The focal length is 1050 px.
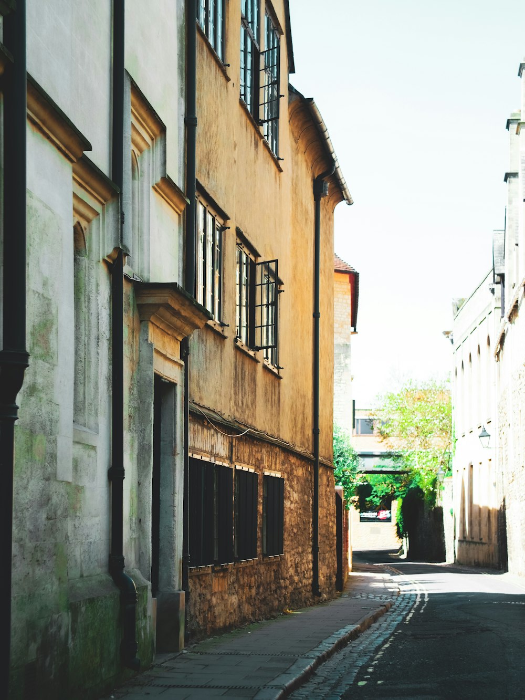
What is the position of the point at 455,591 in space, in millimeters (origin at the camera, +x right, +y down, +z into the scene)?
(4403, 5485, 23891)

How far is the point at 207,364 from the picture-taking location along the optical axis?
42.0 feet

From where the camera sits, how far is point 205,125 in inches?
503

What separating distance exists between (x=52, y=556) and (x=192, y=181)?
20.0ft

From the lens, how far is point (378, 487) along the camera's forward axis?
63.4 metres

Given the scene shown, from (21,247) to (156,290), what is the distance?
3481 mm

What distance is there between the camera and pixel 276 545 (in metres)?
17.0

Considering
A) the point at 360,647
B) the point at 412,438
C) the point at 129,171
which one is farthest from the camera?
the point at 412,438

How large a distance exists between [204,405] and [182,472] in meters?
1.78

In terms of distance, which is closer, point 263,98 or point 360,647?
point 360,647

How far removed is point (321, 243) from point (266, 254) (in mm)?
6482

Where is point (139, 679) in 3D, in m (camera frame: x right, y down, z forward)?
(-1.01, 2.71, 8.65)

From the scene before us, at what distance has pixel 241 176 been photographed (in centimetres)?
1489

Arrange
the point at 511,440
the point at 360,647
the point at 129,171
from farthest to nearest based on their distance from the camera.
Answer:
the point at 511,440 > the point at 360,647 > the point at 129,171

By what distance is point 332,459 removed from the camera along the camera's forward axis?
24312 mm

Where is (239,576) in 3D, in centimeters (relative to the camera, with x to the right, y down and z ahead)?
(-32, 306, 1420)

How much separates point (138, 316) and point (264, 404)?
288 inches

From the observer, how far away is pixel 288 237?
1905 centimetres

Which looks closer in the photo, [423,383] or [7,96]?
[7,96]

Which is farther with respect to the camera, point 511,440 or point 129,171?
point 511,440

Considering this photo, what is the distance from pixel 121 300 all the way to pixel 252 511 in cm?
711

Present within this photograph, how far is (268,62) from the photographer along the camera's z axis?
679 inches

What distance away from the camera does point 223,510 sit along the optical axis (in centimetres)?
1326
